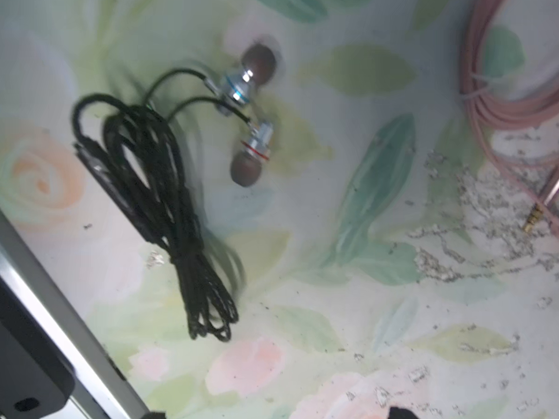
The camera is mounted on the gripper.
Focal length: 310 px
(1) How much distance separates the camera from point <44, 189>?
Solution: 11.4 cm
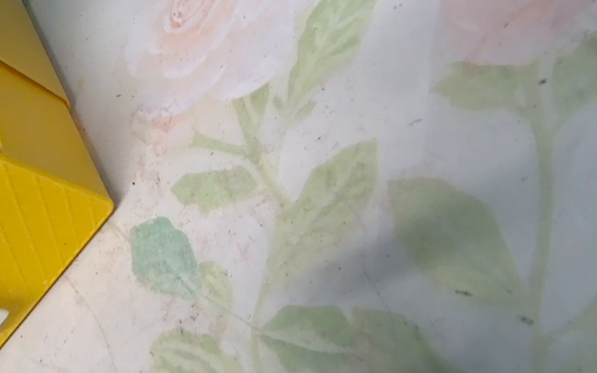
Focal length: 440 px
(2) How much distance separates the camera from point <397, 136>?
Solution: 16.3 cm
